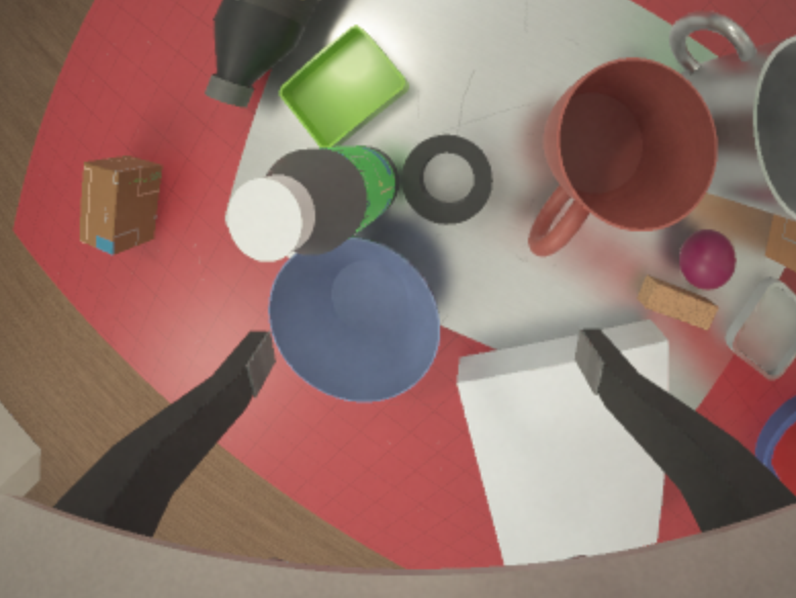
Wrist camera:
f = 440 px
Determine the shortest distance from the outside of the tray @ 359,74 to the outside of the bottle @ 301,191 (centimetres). 0.5
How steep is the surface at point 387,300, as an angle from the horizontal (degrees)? 0
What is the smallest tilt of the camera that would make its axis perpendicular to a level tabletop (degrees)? 23
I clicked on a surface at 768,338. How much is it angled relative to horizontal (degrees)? 0
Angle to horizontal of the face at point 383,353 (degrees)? 54
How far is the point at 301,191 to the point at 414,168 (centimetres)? 11.4
